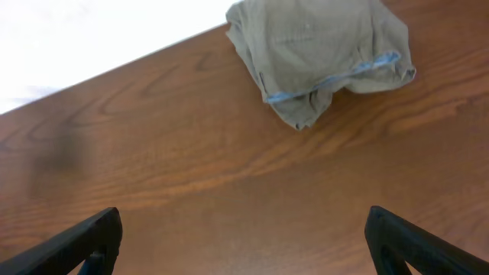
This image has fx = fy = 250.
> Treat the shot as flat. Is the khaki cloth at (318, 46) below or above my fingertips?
above
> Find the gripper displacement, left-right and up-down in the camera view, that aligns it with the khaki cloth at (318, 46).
13.1 cm to the right; 3.5 cm up
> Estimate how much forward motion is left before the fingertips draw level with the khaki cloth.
39.3 cm
